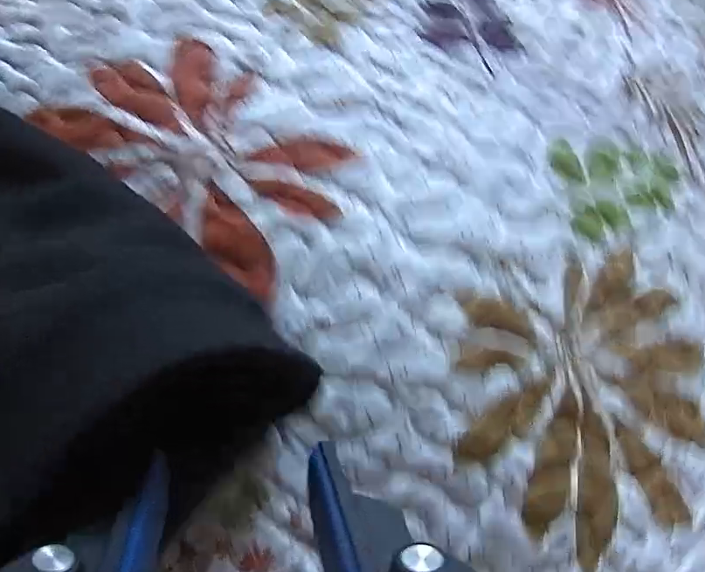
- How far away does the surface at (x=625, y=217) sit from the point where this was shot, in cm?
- I'd estimate 23.4 cm.
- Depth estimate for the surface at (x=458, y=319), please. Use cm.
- Estimated at 20.2 cm.
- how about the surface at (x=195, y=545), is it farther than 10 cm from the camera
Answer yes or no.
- yes
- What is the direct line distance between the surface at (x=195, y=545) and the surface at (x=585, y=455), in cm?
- approx 15.0 cm
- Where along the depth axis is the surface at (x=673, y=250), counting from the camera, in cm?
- 23.2 cm or so.
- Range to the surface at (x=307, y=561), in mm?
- The depth is 173 mm.
